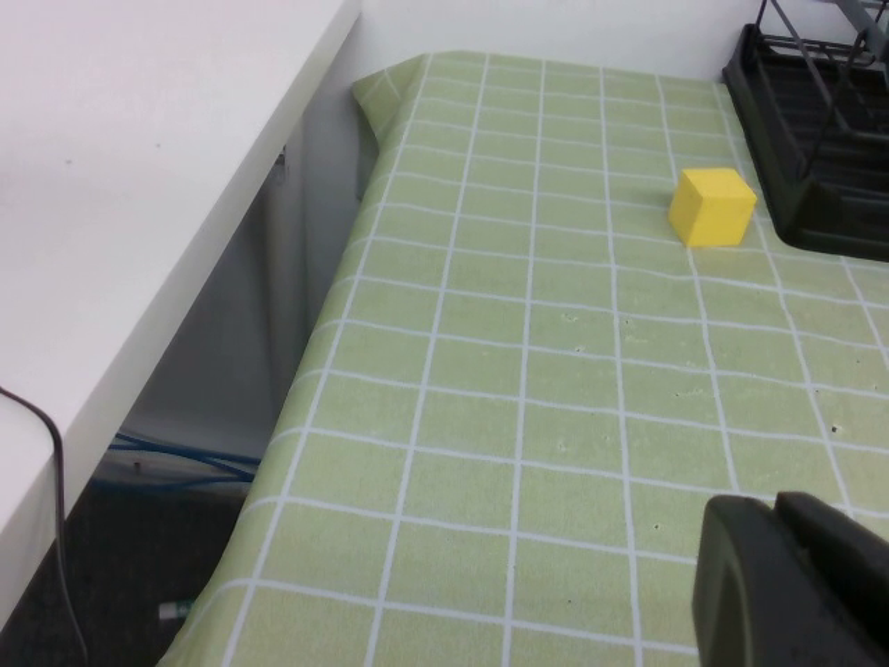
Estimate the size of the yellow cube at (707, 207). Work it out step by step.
True size ≈ 5.2 cm
Endpoints: (671, 207), (753, 207)
Apparent size = 753 - 671 = 82 px
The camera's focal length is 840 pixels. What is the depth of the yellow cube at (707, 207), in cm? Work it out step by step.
Depth = focal length × true size / apparent size = 840 × 5.2 / 82 = 53.3 cm
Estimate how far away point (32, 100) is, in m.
0.547
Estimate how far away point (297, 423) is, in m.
0.400
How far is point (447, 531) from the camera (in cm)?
35.4
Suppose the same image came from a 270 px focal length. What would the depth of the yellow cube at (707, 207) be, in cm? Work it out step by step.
Depth = focal length × true size / apparent size = 270 × 5.2 / 82 = 17.1 cm
